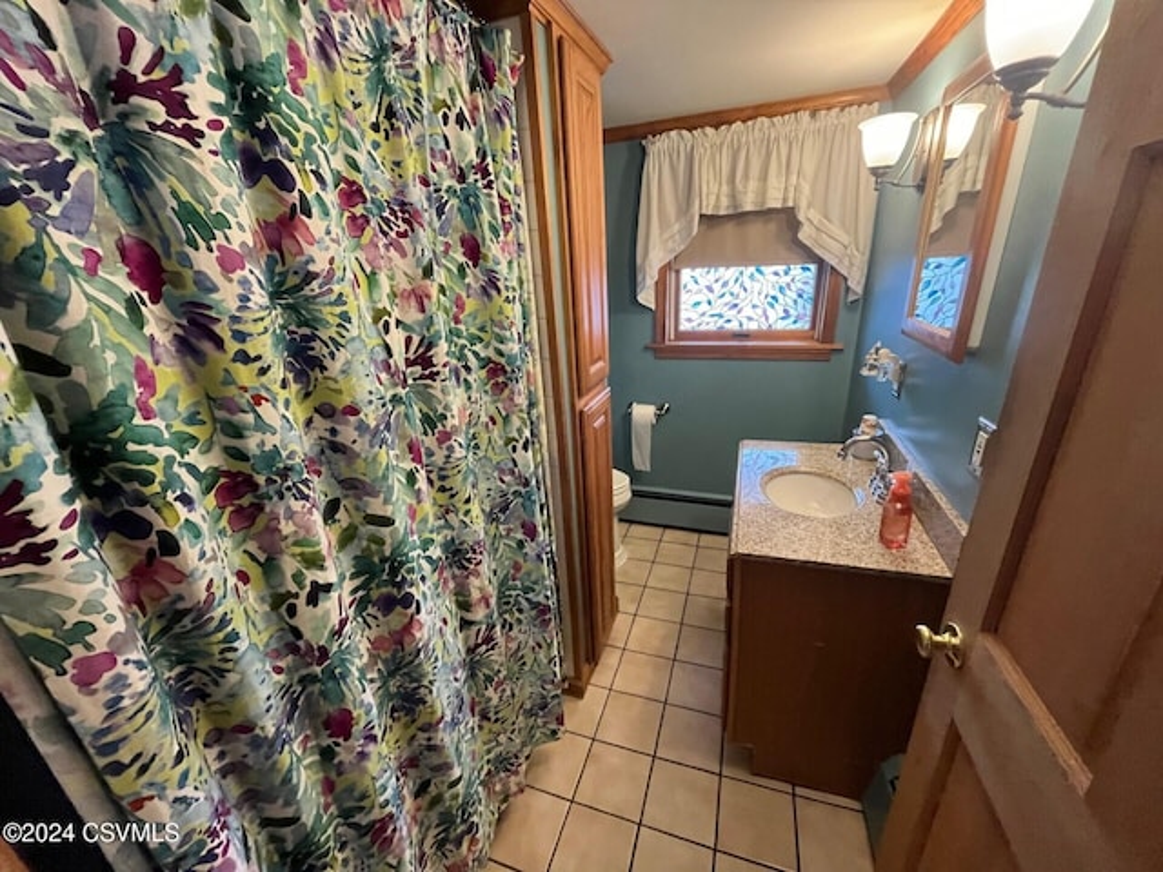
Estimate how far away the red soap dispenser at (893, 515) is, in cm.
122.6
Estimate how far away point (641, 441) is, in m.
2.682
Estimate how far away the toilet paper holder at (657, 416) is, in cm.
267.0
